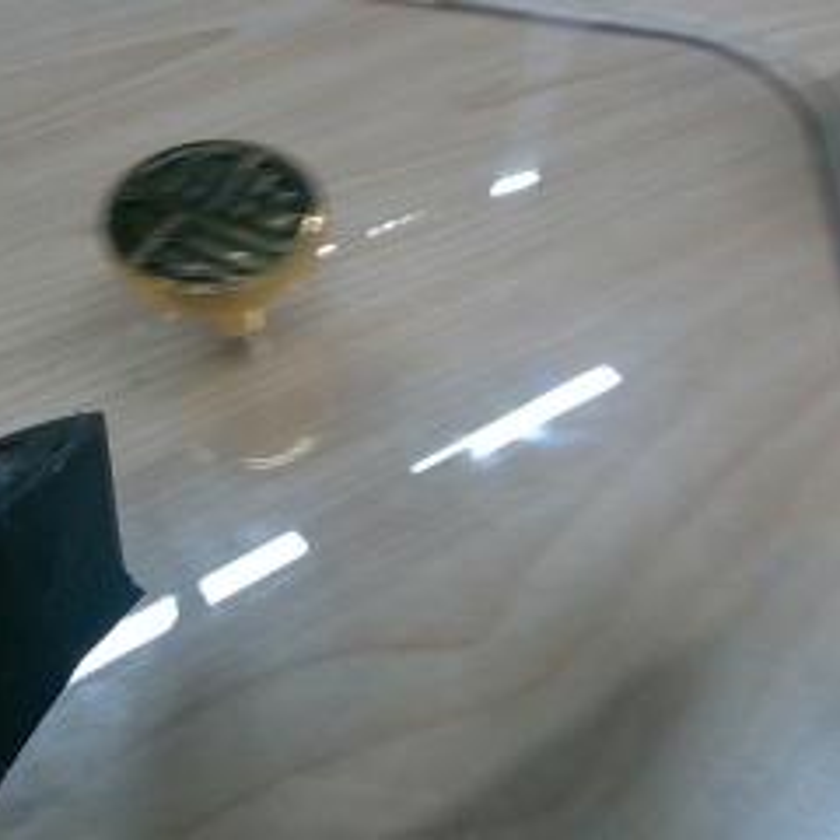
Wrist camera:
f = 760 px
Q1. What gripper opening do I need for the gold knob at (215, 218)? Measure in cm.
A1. Just about 3.3 cm.

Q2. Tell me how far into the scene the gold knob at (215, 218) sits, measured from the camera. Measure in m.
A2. About 0.114 m.

